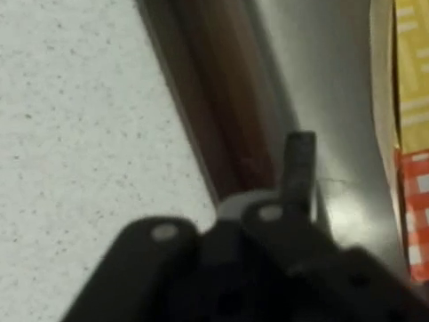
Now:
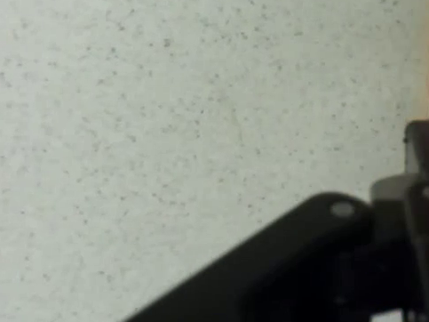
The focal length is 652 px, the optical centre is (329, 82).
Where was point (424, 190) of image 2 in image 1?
on the gripper
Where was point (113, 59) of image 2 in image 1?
out of view
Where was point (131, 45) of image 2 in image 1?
out of view
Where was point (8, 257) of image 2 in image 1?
out of view
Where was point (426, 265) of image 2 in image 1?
on the gripper
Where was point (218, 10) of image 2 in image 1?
out of view
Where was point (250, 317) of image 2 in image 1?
on the gripper
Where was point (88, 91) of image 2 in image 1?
out of view
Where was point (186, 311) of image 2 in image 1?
on the gripper
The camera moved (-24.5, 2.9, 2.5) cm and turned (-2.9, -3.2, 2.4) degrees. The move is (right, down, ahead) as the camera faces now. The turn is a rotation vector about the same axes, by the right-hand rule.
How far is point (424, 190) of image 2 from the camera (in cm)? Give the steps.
Same point in image 1: it moves with the camera, so can't triangulate
Estimated depth ≈ 12.8 cm
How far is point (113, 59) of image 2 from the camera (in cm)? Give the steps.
Same point in image 1: out of view, so can't triangulate
Estimated depth ≈ 28.7 cm
